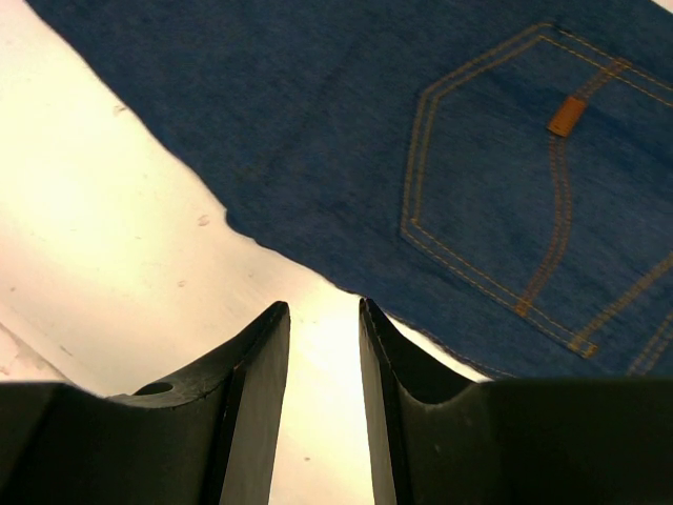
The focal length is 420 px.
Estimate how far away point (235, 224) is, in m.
0.246
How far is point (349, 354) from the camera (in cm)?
27.5
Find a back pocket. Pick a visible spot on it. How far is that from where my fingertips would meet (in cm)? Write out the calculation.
Where the fingertips would meet: pixel (324, 309), depth ≈ 14.9 cm
Back pocket: pixel (538, 184), depth ≈ 21.1 cm
Forward = object depth - fingertip depth = 21.1 - 14.9 = 6.2 cm
Right of the fingertips ≈ 10.8 cm
Down from the fingertips ≈ -5.5 cm
Total distance = sqrt(forward^2 + right^2 + down^2) = sqrt(6.2^2 + 10.8^2 + (-5.5)^2) = 13.6 cm
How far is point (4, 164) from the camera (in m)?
0.282
